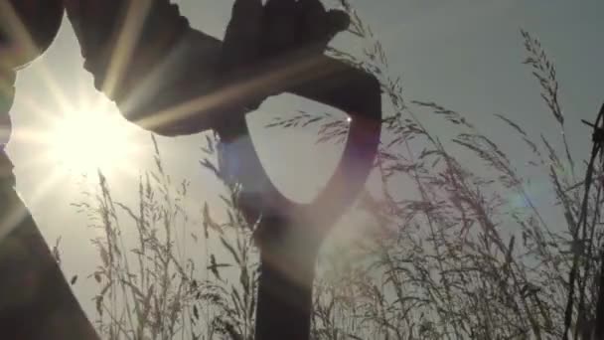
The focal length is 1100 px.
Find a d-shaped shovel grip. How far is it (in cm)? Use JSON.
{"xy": [356, 148], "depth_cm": 77.2}
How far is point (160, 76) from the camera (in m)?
0.712
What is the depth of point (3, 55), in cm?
54.2
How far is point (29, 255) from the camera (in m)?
0.515
